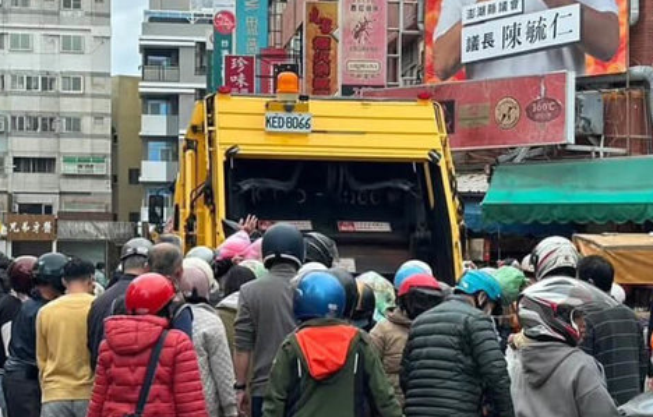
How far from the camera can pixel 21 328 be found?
9230mm

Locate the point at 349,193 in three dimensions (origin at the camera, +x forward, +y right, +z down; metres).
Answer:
(13.63, 0.22, -0.15)

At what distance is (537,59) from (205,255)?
13.5 m

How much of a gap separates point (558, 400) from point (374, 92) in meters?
19.2

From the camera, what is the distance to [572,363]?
220 inches

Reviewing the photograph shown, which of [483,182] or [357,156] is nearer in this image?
[357,156]

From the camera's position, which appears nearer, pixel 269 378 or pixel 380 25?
pixel 269 378

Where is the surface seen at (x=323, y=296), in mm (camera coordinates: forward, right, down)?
(7301, -18, 460)

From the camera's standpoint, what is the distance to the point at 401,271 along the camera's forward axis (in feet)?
30.6

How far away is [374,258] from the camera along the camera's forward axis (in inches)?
530

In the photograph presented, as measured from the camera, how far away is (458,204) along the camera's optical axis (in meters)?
13.0

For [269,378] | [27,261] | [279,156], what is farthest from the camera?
[279,156]

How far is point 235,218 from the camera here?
43.1 ft

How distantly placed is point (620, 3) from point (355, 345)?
16.5 metres

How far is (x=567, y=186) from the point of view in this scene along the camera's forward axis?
22.0 metres

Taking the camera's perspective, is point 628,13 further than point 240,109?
Yes

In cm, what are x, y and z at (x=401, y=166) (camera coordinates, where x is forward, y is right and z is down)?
(1356, 72, -41)

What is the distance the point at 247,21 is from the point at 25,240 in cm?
4073

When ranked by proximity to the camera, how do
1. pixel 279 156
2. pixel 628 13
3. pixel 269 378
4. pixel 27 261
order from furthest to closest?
pixel 628 13
pixel 279 156
pixel 27 261
pixel 269 378

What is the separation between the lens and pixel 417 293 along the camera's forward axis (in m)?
8.09

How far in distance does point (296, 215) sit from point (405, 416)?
19.7ft

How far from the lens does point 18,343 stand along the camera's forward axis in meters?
9.30

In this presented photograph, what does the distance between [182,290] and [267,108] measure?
16.5 feet
